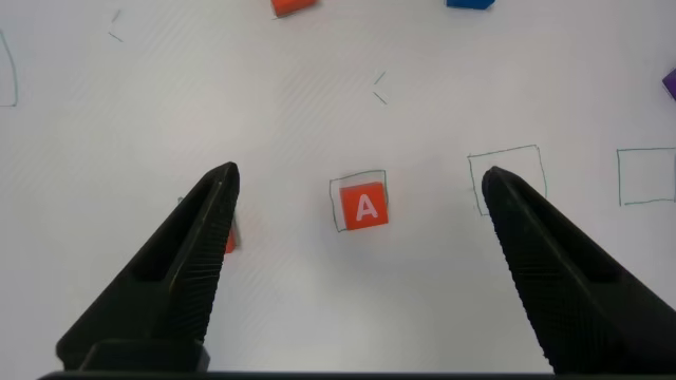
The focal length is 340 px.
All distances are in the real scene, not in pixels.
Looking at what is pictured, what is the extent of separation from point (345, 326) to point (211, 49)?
0.227m

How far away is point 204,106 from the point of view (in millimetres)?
240

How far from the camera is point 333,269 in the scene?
25.8 centimetres

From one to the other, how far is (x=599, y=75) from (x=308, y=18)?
226 mm

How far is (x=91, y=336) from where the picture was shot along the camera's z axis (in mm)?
66

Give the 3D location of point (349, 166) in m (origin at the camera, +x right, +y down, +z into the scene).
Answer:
(0.013, -0.017, 0.252)

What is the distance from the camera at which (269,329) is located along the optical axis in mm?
259

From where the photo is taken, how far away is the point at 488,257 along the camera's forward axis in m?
0.268

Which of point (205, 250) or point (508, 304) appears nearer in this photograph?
point (205, 250)

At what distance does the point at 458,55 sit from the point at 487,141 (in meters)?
0.068

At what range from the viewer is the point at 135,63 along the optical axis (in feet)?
0.766

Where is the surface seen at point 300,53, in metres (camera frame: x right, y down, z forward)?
(-0.022, -0.096, 0.241)

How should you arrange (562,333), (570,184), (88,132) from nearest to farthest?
(562,333) → (88,132) → (570,184)

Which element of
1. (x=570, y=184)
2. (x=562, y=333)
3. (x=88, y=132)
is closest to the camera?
(x=562, y=333)

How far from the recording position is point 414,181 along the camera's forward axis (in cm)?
25.7

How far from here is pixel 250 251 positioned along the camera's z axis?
252mm

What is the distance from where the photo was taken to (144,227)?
0.801 feet

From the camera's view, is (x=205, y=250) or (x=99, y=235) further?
(x=99, y=235)

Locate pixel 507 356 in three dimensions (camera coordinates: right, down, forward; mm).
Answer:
(144, 138, 278)

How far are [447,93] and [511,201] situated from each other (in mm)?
164

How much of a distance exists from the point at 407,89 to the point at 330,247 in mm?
130

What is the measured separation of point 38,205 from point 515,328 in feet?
1.223

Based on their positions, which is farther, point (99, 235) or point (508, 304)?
point (508, 304)
